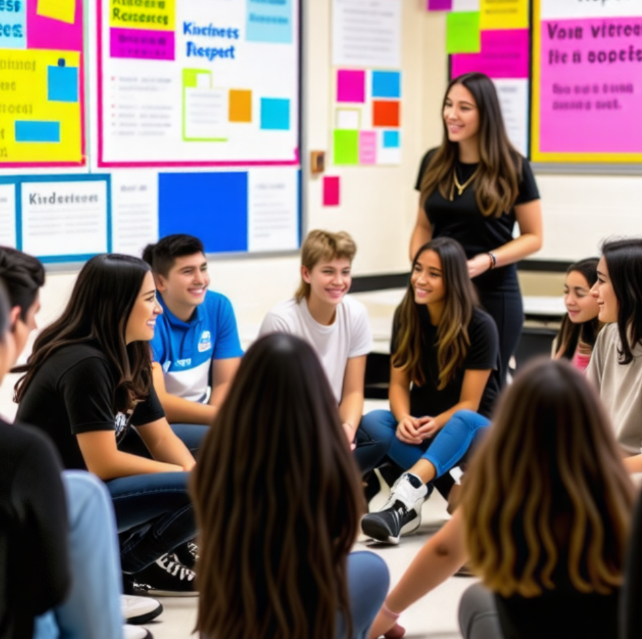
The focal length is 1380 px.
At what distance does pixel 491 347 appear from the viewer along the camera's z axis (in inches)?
168

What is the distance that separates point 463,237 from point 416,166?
184 cm

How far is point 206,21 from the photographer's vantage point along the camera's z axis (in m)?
5.61

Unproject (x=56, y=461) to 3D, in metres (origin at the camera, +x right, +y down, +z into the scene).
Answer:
(-0.39, 0.21, 2.02)

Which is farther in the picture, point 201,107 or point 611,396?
point 201,107

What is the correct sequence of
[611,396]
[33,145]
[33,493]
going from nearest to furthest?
[33,493]
[611,396]
[33,145]

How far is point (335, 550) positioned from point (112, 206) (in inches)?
118

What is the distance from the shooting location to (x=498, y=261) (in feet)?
15.3

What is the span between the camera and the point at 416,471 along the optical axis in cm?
406

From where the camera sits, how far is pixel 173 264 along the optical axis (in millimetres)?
3994

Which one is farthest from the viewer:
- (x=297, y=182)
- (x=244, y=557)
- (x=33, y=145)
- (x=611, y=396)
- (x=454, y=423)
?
(x=297, y=182)

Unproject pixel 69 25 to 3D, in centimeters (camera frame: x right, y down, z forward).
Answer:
(-93, -108, 515)

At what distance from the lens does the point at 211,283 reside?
573 cm

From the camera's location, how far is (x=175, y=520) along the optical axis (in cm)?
344

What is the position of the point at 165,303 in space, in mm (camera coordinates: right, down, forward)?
(-455, -47, 4067)

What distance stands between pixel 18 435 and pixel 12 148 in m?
3.18

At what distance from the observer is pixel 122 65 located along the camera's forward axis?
210 inches

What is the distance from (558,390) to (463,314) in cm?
210

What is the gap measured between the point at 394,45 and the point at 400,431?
265cm

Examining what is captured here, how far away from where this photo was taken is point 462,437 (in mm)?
4091

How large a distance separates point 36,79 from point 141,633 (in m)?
2.58

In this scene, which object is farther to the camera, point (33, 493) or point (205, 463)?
point (205, 463)

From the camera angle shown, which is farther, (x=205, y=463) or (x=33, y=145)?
(x=33, y=145)
